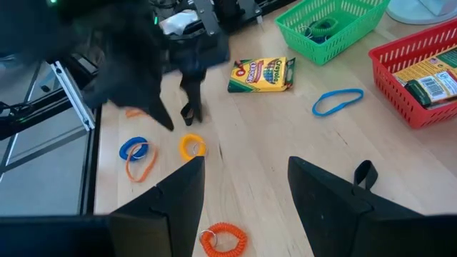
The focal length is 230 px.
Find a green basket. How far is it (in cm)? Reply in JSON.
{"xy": [335, 25], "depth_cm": 40.7}
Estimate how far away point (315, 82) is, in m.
0.376
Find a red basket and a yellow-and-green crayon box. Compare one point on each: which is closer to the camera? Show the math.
Red basket: at (421, 71), depth ≈ 29.8 cm
Yellow-and-green crayon box: at (261, 73), depth ≈ 40.8 cm
Compare the depths: 29.8 < 40.8
Closer to the camera: red basket
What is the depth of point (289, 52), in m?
0.431
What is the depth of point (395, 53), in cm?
31.0
